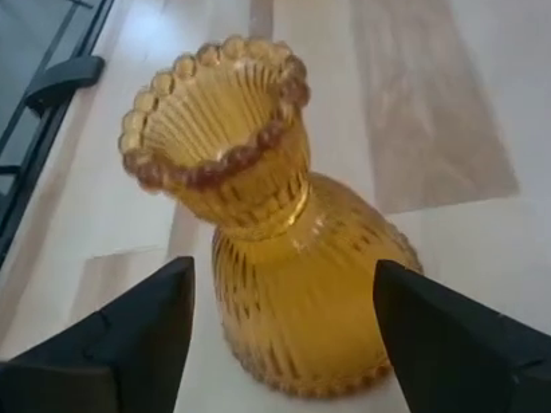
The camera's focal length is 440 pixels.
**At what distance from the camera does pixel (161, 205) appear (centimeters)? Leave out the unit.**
19.7

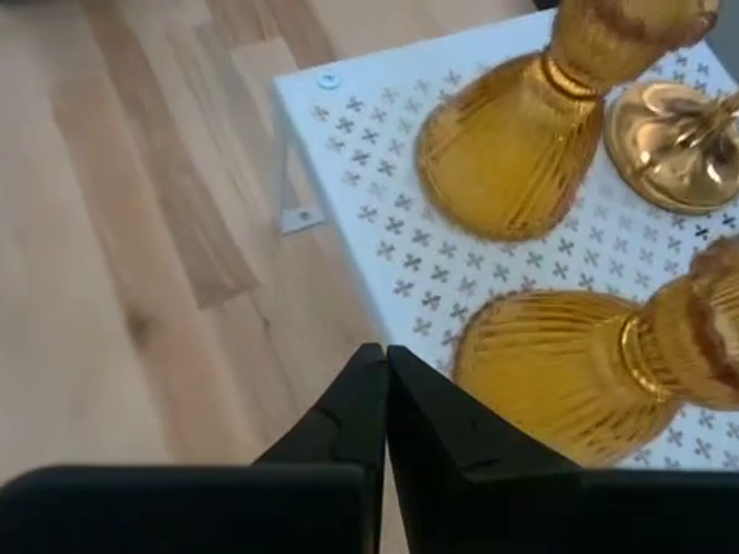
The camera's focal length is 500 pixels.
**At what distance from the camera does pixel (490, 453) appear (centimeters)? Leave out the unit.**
6.2

